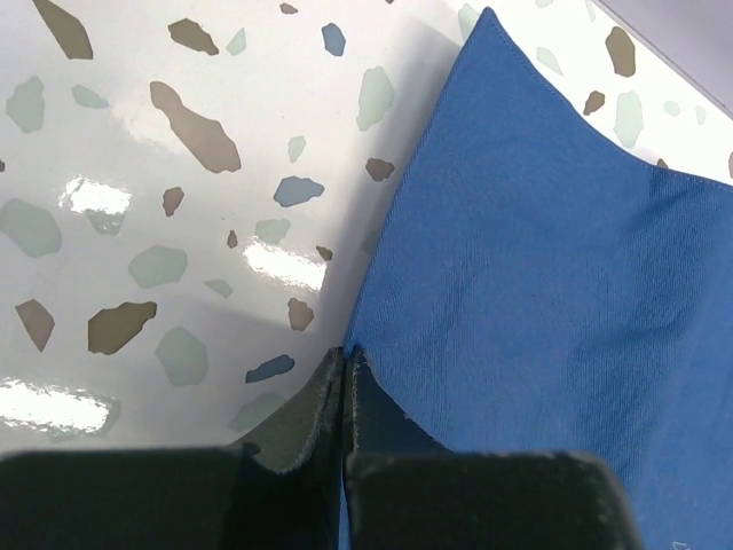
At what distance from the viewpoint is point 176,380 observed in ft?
0.440

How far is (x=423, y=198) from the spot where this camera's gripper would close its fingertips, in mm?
58

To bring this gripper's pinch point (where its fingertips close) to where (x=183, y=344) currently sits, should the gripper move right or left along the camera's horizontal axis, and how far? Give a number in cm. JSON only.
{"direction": "left", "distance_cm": 4.9}

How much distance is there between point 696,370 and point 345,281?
0.181 meters

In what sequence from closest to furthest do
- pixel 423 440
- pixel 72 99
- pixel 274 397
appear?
pixel 423 440 → pixel 72 99 → pixel 274 397

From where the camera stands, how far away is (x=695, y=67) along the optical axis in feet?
0.670

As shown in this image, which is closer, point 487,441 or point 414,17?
point 414,17

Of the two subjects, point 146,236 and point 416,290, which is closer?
point 146,236

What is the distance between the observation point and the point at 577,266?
0.601 ft

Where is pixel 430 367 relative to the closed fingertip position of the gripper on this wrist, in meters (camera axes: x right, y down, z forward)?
(0.028, 0.007, 0.012)

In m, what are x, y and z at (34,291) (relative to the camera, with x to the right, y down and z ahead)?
(-0.091, 0.003, 0.118)

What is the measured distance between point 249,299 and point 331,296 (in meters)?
0.027

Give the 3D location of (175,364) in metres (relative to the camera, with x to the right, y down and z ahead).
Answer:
(-0.060, 0.026, 0.134)

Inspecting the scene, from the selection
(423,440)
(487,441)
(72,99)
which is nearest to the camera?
(423,440)

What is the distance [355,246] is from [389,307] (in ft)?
0.078

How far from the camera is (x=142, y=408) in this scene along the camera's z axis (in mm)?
131

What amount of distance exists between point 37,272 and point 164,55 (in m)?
0.068

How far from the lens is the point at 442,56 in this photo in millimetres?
155

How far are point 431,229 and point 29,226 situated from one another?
118 millimetres

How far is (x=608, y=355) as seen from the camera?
0.627ft

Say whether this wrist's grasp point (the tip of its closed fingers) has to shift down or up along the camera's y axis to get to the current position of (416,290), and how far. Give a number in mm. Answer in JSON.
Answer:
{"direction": "up", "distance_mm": 20}

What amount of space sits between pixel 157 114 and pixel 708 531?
309 millimetres

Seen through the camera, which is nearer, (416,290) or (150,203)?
(150,203)

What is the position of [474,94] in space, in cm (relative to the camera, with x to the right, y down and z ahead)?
(3.5, -6.5, 15.6)

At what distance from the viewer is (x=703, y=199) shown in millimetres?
196

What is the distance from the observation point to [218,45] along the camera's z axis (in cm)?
12.8

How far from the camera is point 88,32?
116 mm
